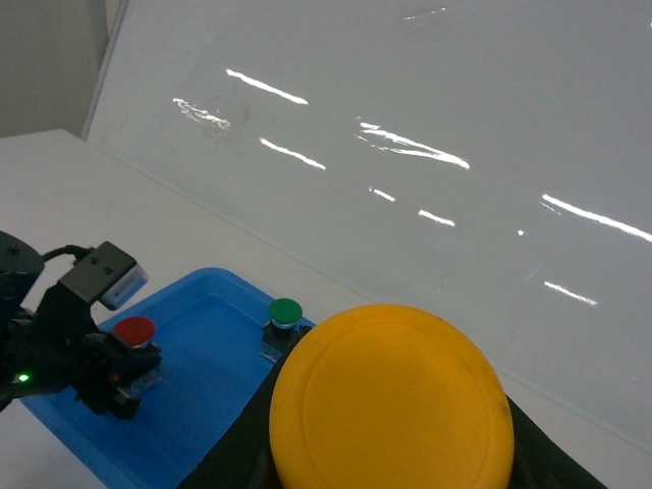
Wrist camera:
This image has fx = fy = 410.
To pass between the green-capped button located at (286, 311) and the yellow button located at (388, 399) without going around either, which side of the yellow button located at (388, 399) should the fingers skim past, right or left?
Left
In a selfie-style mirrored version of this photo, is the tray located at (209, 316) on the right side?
Yes
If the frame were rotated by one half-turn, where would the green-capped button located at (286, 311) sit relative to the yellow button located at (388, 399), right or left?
Right
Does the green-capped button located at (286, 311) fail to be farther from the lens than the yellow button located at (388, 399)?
No
